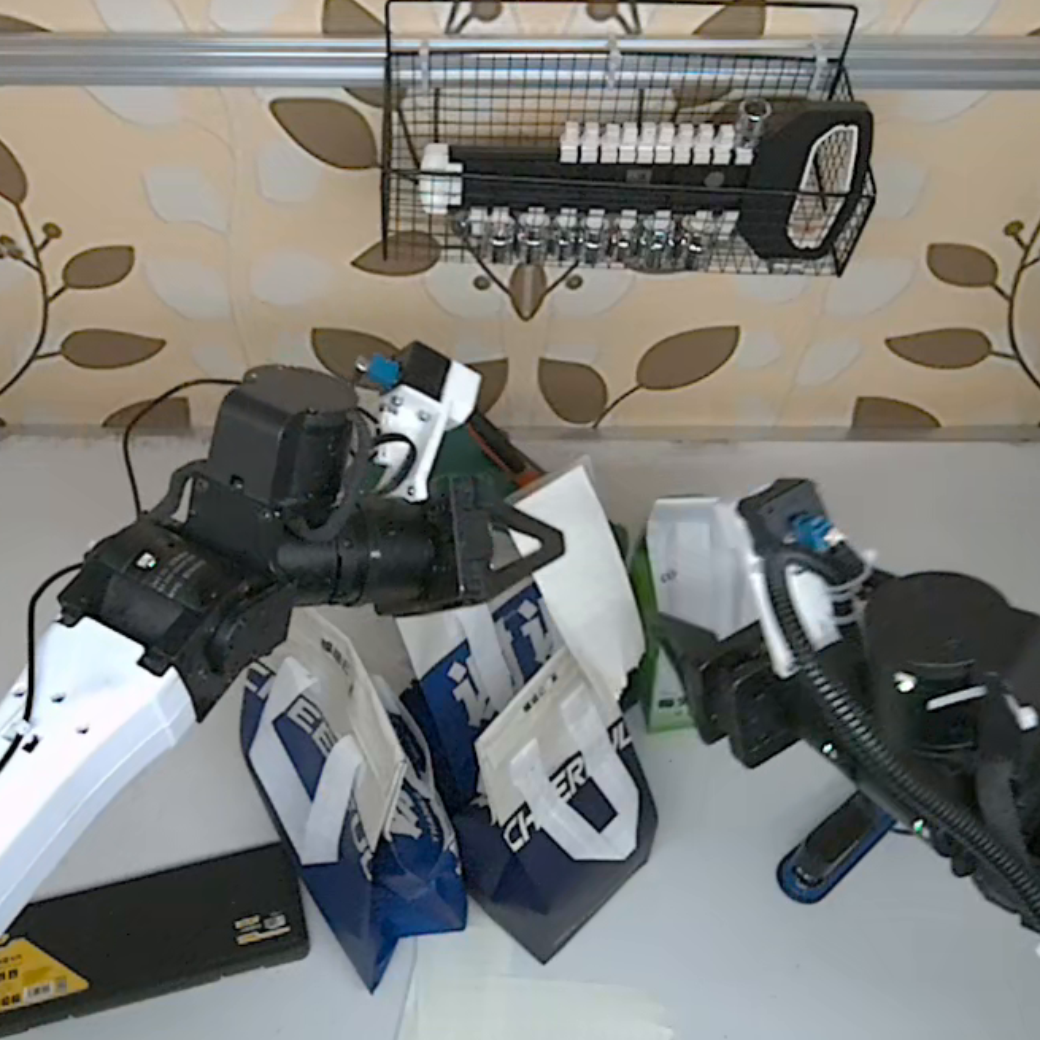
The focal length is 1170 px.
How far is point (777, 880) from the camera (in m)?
0.92
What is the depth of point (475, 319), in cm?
114.0
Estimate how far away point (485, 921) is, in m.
0.89
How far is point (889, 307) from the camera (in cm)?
113.7
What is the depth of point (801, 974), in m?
0.89
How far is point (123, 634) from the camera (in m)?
0.50
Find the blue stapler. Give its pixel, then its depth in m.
(810, 872), 0.909 m
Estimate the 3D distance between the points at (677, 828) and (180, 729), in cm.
55.0
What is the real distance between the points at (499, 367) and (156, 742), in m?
0.77
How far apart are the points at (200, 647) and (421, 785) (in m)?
0.36
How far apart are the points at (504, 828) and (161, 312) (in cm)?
64.8
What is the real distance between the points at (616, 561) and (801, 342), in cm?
56.2
